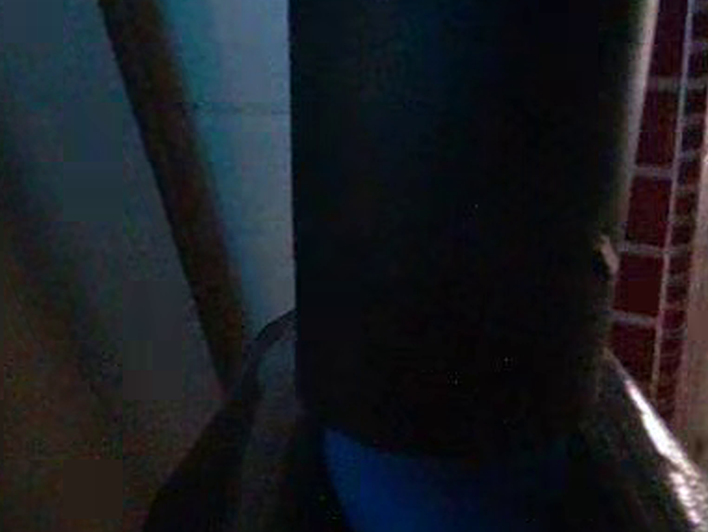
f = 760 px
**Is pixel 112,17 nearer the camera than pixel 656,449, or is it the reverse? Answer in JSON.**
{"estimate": "pixel 656,449"}

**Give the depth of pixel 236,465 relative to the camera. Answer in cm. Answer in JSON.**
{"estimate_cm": 6.2}

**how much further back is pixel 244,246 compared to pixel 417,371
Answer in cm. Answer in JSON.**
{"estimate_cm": 64.2}

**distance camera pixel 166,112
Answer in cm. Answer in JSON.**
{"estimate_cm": 60.7}

